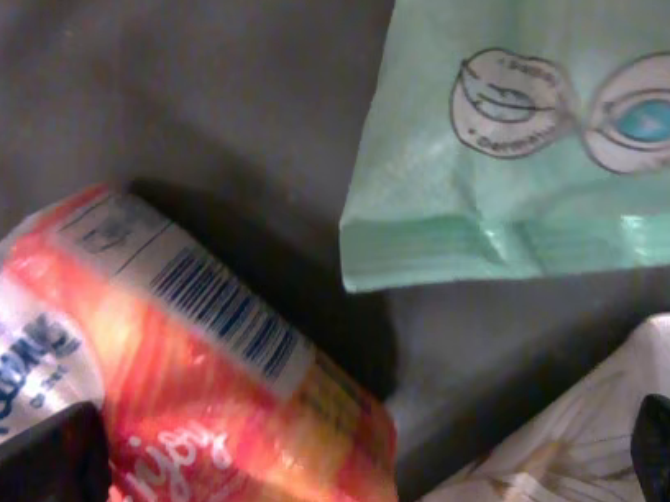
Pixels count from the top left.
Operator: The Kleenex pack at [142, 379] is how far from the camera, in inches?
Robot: 3.3 in
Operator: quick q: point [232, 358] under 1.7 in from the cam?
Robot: no
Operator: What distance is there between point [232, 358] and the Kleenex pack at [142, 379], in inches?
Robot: 0.5 in
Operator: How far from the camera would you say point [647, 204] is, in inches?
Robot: 2.4 in
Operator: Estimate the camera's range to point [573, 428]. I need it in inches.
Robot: 4.0 in
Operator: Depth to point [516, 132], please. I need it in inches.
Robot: 2.3 in
